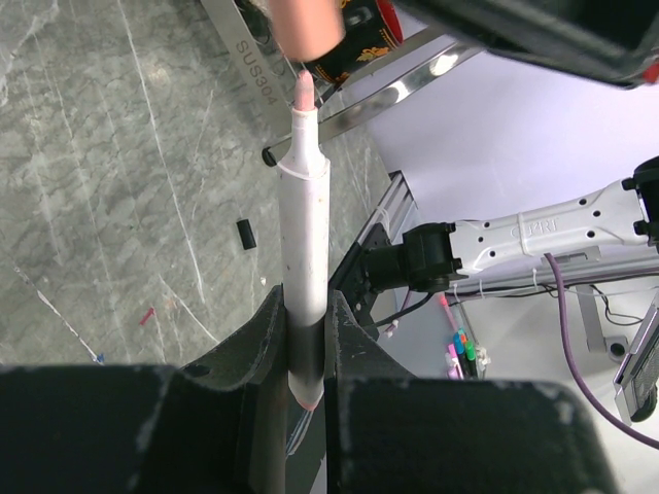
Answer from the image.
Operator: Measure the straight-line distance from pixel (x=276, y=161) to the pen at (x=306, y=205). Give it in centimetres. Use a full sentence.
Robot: Pixel (x=276, y=161) and the pen at (x=306, y=205) are 39.9 centimeters apart.
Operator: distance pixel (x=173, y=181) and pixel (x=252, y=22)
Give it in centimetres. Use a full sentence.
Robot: The Euclidean distance from pixel (x=173, y=181) to pixel (x=252, y=22) measures 27.0 centimeters.
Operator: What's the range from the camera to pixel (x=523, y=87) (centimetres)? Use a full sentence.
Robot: In this image, the depth of pixel (x=523, y=87) is roughly 65.9 centimeters.
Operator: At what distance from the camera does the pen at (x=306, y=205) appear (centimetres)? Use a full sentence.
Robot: From the viewpoint of this photo, the pen at (x=306, y=205) is 9.3 centimeters away.
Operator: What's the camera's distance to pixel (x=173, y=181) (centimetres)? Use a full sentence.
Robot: Looking through the camera, pixel (x=173, y=181) is about 35.9 centimeters away.
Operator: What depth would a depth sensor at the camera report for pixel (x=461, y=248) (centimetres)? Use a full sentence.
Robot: The distance from the camera to pixel (x=461, y=248) is 49.2 centimeters.
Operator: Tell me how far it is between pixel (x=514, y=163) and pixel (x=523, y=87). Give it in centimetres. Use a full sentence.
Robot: distance from pixel (x=514, y=163) to pixel (x=523, y=87) is roughly 13.2 centimeters
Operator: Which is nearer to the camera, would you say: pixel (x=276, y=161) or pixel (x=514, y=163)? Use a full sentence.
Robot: When pixel (x=276, y=161) and pixel (x=514, y=163) are compared by distance to the camera, the closer is pixel (x=276, y=161).
